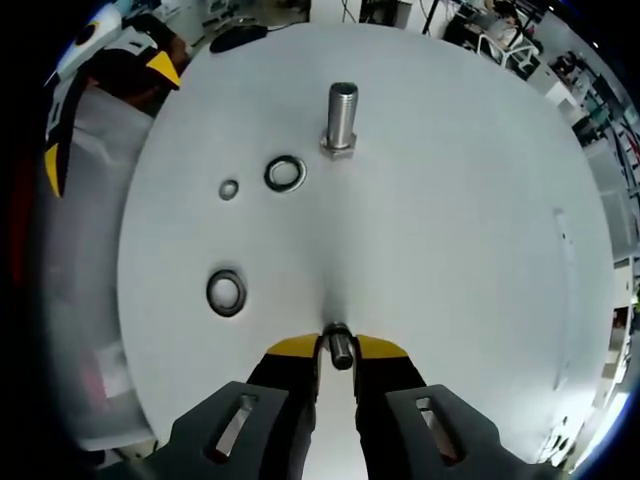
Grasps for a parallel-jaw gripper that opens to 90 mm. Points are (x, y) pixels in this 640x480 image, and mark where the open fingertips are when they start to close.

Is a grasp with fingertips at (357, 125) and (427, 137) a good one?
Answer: No

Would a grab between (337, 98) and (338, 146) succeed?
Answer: Yes

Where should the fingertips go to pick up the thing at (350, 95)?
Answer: [[300, 123], [379, 119]]

